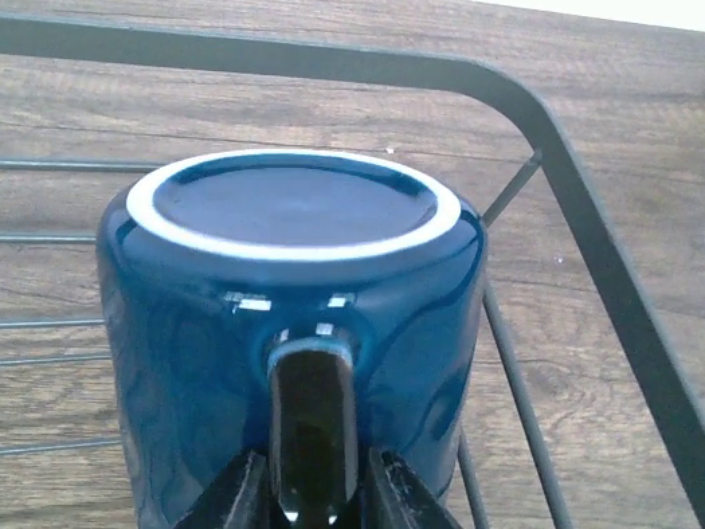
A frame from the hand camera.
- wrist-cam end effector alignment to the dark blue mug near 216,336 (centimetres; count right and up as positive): [-1.8, 2.4]
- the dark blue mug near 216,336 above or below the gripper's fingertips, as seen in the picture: above
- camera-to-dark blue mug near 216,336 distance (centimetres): 9.6
